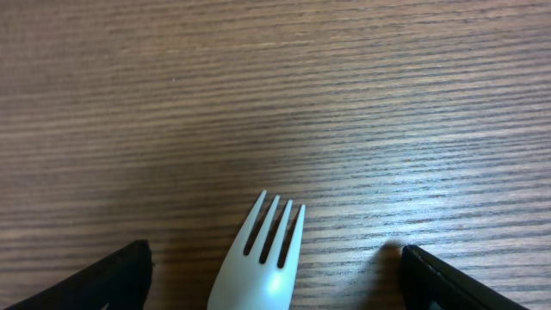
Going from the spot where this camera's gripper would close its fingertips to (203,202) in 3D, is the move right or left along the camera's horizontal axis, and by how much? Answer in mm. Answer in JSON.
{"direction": "left", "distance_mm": 29}

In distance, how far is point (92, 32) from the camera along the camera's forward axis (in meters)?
0.14

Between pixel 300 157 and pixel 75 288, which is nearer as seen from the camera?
pixel 75 288

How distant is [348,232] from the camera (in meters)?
0.11

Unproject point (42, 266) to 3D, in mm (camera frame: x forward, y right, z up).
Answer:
(113, -95, -45)

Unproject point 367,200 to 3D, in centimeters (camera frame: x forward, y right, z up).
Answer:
(10.9, 3.5, -1.7)

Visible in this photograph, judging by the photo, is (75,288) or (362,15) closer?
(75,288)

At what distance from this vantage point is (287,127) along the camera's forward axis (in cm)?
11.7

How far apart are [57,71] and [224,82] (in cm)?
8.2

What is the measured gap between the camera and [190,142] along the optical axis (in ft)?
0.39

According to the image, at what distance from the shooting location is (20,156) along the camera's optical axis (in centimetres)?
12.4

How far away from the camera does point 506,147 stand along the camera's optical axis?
0.358 feet

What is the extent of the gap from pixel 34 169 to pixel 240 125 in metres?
0.09

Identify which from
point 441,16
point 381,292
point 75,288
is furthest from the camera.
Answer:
point 441,16

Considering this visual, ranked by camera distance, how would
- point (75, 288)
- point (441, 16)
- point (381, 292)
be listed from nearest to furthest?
point (75, 288)
point (381, 292)
point (441, 16)

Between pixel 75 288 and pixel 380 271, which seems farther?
pixel 380 271

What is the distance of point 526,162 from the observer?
107mm

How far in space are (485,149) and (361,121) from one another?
0.163 ft

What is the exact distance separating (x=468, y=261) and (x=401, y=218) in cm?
2.8

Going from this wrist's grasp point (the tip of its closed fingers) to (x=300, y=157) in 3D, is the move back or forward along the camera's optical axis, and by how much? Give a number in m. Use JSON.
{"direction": "forward", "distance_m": 0.019}

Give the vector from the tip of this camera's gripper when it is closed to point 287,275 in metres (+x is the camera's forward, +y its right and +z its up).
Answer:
(0.004, 0.005, -0.009)

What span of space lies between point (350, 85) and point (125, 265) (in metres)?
0.10

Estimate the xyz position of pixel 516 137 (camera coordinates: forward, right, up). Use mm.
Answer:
(110, 95, 7)

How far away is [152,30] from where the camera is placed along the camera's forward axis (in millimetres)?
132

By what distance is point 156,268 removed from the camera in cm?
10.9

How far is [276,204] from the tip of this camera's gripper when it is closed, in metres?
0.02

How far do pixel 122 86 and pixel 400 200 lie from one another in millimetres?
130
